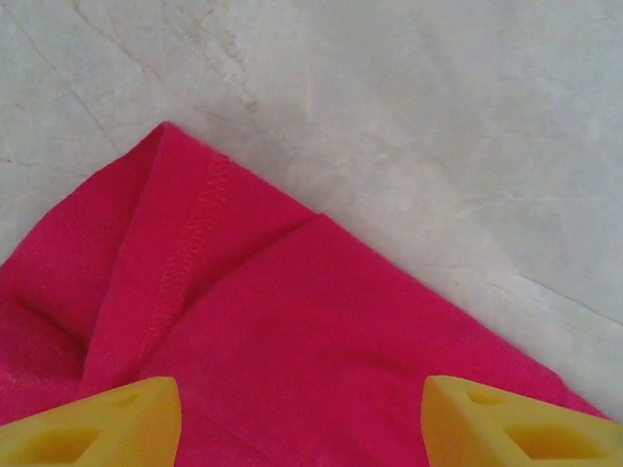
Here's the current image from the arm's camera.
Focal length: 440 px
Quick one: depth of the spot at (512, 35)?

13.8 cm

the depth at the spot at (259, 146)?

13.6 cm

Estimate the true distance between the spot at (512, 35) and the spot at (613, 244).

8.0 cm

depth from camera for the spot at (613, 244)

15.7 cm

